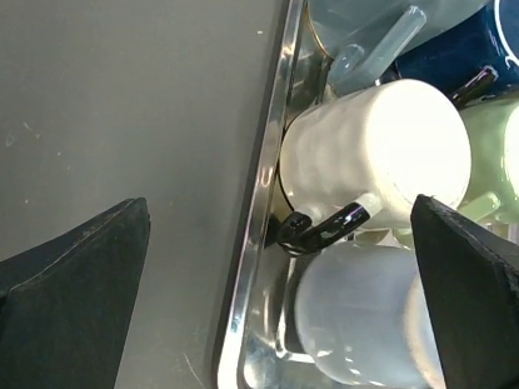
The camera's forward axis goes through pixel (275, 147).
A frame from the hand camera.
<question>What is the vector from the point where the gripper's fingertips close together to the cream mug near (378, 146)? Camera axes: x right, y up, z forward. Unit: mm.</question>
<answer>(52, 19, 104)</answer>
